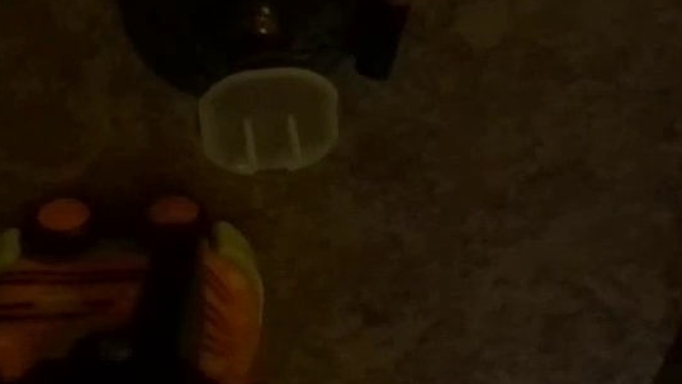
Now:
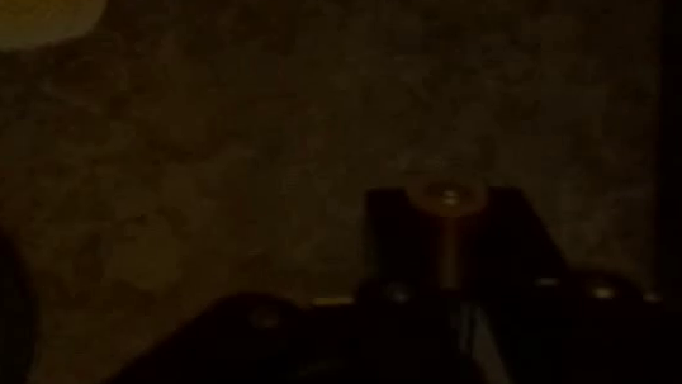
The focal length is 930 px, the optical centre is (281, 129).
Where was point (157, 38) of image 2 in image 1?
out of view
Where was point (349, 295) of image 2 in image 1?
[585, 98]
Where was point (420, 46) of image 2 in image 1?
out of view
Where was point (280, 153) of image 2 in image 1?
out of view
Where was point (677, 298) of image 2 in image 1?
out of view
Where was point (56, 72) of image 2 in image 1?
out of view
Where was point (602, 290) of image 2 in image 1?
on the gripper
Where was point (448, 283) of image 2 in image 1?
on the gripper
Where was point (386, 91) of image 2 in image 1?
out of view
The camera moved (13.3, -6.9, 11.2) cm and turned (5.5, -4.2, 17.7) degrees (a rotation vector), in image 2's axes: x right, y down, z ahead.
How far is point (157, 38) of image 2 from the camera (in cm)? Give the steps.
In image 1: out of view, so can't triangulate
Estimated depth ≈ 23.3 cm
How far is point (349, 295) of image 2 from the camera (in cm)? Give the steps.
In image 1: (585, 98)
Lens distortion: small
Without the rotation = (585, 98) rotated by (-5.5, 4.2, -17.7) degrees = (649, 83)
Parallax in x = 649 − 349 = 300 px
Pixels from centre = 649 − 281 = 368 px
Depth = (focal length × move right − pixels from centre × move ahead) ÷ parallax = (930 × 13.3 − 368 × 11.2) ÷ 300 = (12369 − 4121.6) ÷ 300 = 8247.4 ÷ 300 = 27.5 cm
